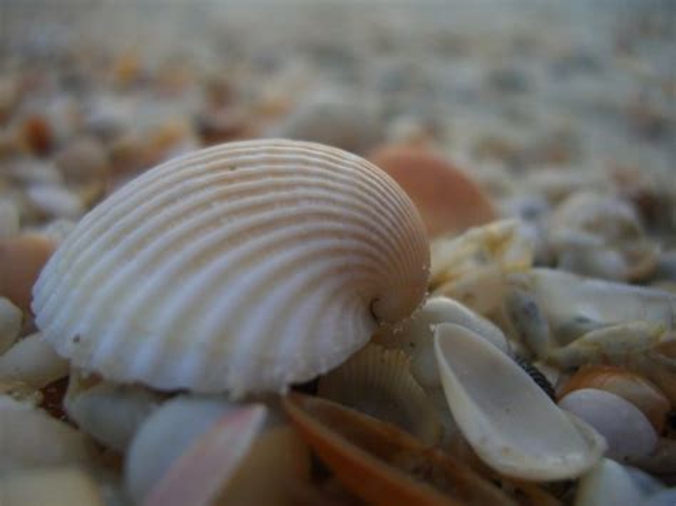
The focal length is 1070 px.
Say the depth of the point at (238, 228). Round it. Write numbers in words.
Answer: Eight centimetres.
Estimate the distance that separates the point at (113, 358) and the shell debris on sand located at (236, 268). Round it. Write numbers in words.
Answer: One centimetre.
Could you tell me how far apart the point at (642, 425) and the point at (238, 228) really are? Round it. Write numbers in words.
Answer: Three centimetres.
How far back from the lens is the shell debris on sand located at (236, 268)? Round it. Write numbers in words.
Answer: Seven centimetres.
